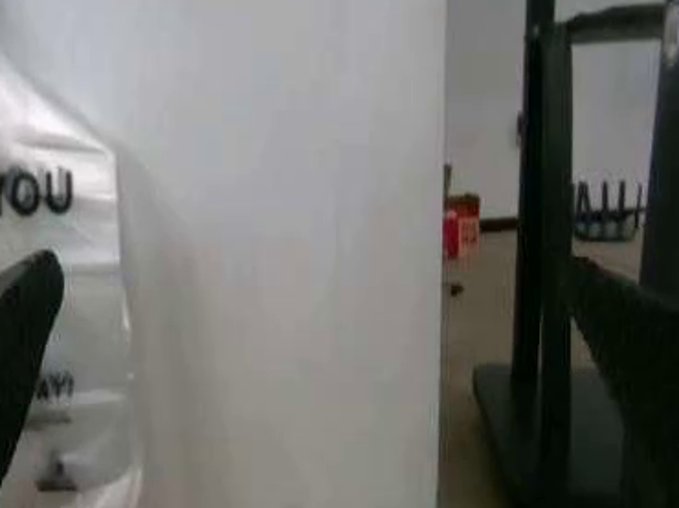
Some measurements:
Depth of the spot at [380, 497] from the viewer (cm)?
70.5 centimeters

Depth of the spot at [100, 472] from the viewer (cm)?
53.5 centimeters

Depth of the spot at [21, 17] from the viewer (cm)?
52.6 centimeters

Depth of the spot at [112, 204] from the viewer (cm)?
52.5 centimeters

